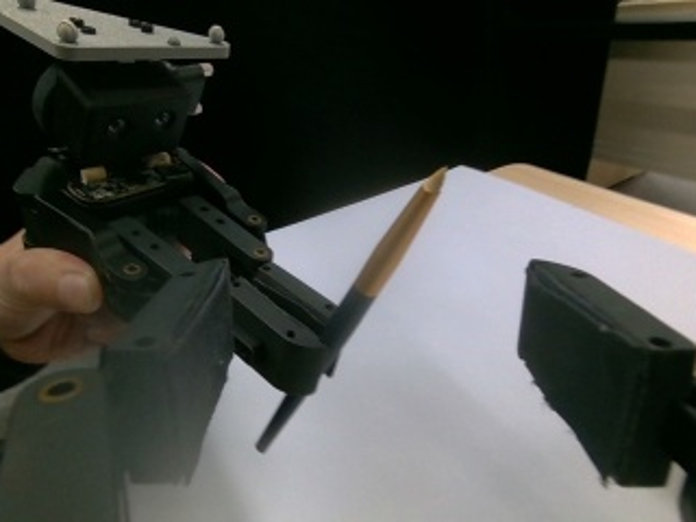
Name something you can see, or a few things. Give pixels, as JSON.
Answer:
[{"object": "brush", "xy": [386, 262]}]

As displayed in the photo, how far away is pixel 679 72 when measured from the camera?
4.591 ft

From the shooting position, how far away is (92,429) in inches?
2.27

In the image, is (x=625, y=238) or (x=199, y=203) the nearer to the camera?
(x=199, y=203)

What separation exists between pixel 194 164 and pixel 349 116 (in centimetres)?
79.2

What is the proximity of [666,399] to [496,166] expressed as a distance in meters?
1.221

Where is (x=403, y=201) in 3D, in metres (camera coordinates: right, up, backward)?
(0.071, 0.077, -0.608)

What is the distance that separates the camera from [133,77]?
16.6 cm

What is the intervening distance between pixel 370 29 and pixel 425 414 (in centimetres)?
80.7

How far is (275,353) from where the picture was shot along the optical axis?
0.482 feet

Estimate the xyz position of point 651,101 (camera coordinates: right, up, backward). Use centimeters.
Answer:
(94.8, 50.0, -149.4)

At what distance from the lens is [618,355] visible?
71 millimetres

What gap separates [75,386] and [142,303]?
89mm

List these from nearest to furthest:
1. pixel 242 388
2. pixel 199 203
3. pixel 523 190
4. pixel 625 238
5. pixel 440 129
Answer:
1. pixel 199 203
2. pixel 242 388
3. pixel 625 238
4. pixel 523 190
5. pixel 440 129

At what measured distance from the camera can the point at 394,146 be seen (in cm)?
103.7

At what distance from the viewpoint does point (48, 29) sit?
0.464 feet

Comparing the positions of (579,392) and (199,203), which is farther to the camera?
(199,203)

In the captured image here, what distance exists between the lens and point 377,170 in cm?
103.9
